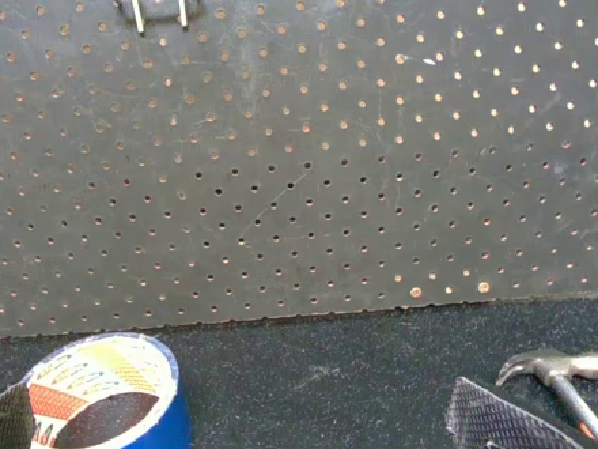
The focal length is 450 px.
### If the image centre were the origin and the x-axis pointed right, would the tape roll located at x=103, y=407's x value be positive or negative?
negative

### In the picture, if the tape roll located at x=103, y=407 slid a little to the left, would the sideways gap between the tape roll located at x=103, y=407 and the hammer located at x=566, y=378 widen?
yes

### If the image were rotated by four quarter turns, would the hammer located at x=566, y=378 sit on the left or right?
right

